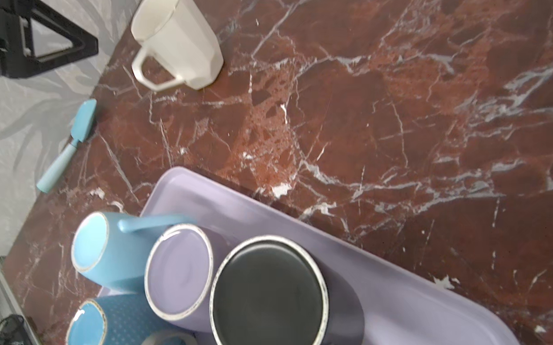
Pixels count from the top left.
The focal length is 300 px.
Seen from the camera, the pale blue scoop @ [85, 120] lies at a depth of 560 millimeters.
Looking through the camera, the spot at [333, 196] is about 299 millimeters away.
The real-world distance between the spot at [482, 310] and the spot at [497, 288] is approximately 26 millimeters.
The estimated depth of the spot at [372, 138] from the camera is 309 millimeters.
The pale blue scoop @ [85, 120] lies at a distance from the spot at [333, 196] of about 522 millimeters.
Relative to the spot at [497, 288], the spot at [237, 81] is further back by 203 millimeters.
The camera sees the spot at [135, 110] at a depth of 520 millimeters.
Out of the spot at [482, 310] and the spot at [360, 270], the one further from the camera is the spot at [360, 270].
